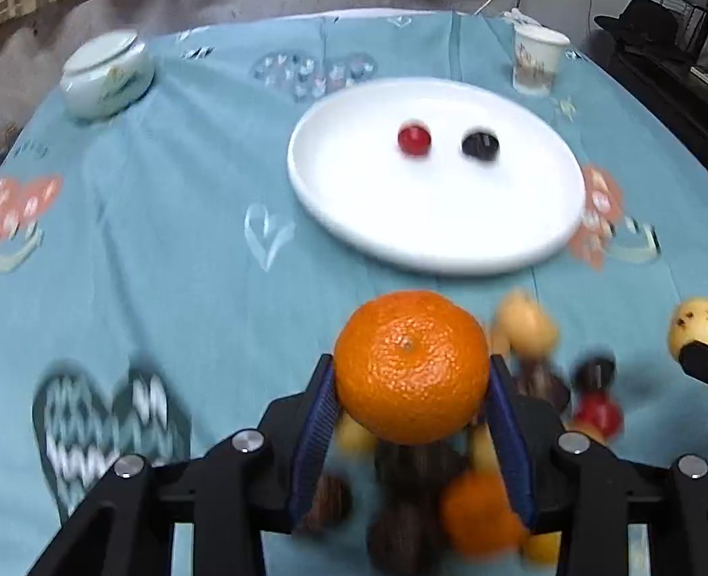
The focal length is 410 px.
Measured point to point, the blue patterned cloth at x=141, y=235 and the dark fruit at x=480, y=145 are 30.6 centimetres apart.
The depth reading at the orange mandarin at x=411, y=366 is 10.1 centimetres.
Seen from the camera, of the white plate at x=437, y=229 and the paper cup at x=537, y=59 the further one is the paper cup.
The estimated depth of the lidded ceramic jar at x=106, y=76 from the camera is 38.7 centimetres.
